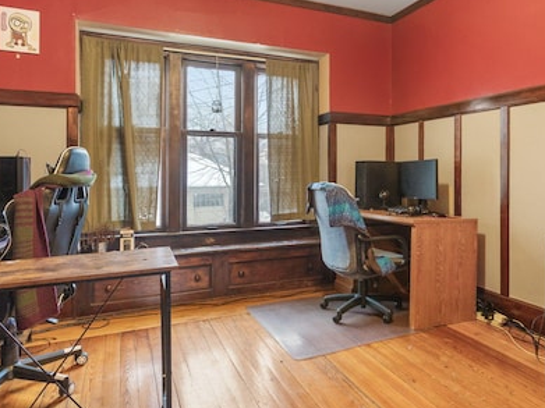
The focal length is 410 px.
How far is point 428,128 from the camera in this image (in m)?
3.86

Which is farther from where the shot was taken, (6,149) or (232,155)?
(232,155)

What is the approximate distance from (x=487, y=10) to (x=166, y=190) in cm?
330

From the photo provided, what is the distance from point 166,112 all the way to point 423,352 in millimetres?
3042

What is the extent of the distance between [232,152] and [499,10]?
2.80 metres

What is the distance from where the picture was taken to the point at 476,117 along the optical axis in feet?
10.7

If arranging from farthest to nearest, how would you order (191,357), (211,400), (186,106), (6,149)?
(186,106) → (6,149) → (191,357) → (211,400)

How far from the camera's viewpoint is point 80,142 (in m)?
3.74

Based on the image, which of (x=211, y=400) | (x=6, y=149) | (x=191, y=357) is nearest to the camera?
(x=211, y=400)

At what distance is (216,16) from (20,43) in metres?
1.56

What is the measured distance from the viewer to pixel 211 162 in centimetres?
430

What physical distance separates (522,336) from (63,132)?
387 centimetres

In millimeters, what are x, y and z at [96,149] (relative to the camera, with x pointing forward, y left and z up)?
(3789, 1468, 481)

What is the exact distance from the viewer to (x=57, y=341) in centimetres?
323

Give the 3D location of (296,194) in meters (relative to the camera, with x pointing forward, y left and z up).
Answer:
(4.36, -0.27, 0.11)

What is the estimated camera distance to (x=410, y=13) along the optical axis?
4.07 m

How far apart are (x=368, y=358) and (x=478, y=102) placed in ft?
7.36

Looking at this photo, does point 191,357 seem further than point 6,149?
No

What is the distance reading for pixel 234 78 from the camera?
431cm

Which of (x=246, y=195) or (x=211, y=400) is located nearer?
(x=211, y=400)

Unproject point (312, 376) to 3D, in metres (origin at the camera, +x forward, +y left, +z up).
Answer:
(2.48, -0.25, -1.01)

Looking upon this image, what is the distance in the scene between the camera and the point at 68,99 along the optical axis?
3.57 meters

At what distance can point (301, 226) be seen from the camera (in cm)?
451
